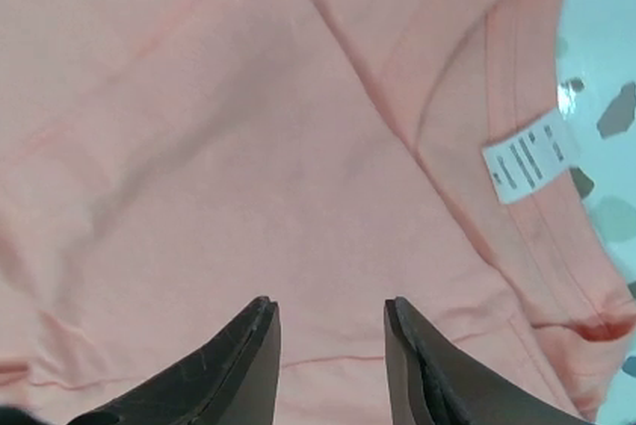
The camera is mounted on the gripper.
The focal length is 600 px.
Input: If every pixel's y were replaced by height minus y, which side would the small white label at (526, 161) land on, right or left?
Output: right
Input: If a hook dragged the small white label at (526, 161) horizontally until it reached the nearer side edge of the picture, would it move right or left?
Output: right
